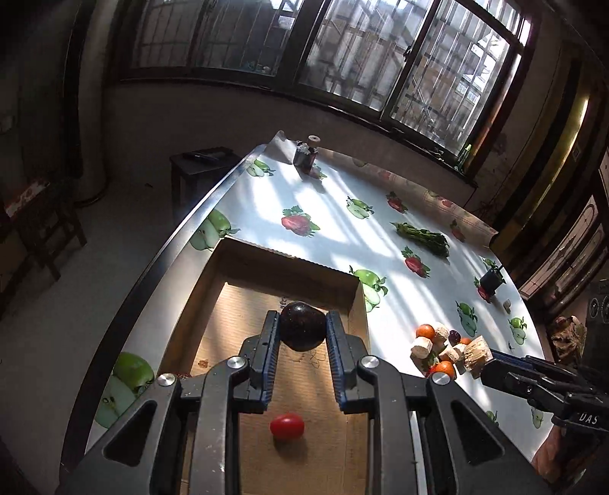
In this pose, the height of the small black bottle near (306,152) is 92 mm.
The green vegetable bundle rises 36 mm from the tabletop.
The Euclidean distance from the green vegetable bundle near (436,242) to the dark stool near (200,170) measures 1007 mm.
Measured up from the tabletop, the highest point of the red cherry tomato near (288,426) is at 30 mm.
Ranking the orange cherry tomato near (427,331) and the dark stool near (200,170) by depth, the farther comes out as the dark stool.
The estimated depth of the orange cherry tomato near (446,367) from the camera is 270 mm.
